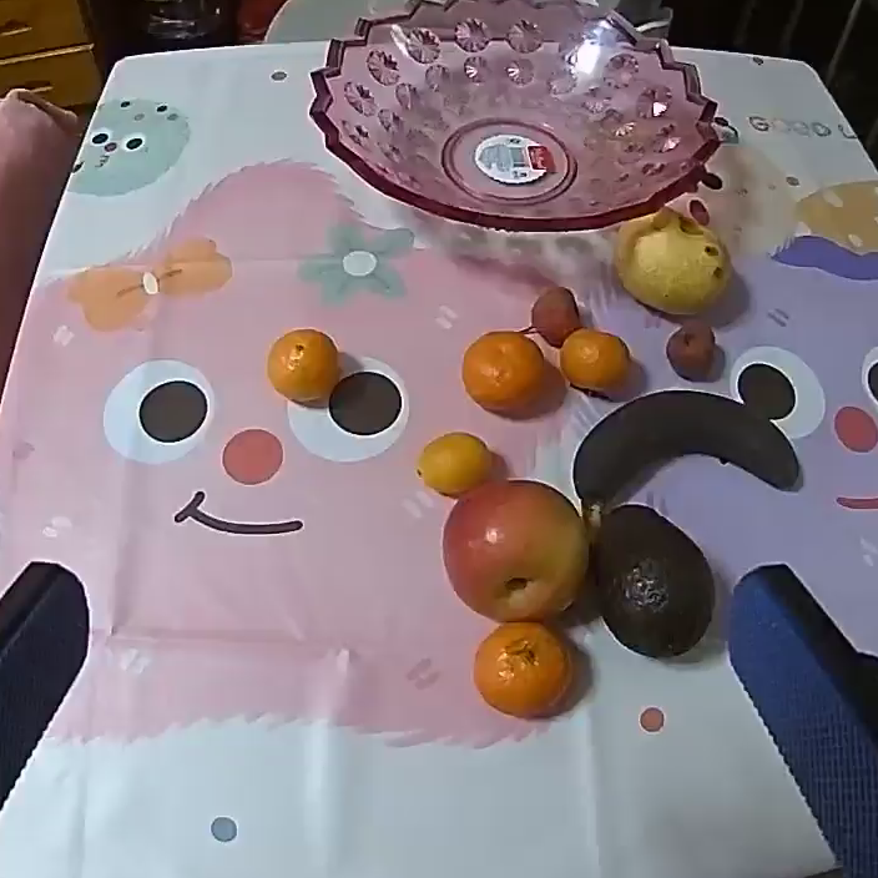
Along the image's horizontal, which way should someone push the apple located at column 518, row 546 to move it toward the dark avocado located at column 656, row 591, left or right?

right

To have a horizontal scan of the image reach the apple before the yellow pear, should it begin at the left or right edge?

left

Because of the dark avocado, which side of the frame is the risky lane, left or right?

right

